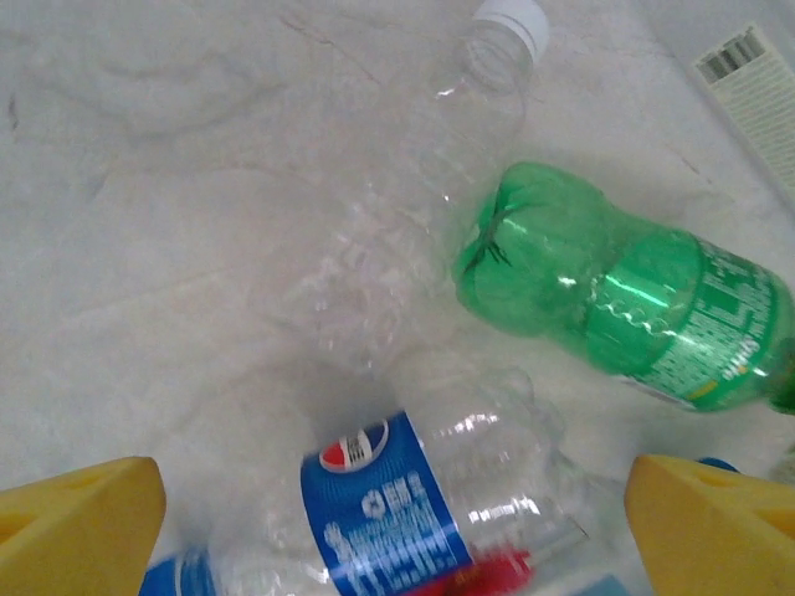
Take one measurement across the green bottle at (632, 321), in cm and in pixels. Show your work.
Actual size: about 5.5 cm
Endpoints: (609, 373), (674, 230)
Size in pixels = sqrt((674 - 609)^2 + (373 - 230)^2) = 157 px
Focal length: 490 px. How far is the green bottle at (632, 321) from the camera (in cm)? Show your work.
Depth = focal length * actual size / size in pixels = 490 * 5.5 / 157 = 17.2 cm
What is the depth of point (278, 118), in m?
0.203
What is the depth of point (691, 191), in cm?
22.3
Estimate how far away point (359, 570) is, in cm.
14.7
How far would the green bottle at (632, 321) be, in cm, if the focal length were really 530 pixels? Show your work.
Depth = focal length * actual size / size in pixels = 530 * 5.5 / 157 = 18.6 cm
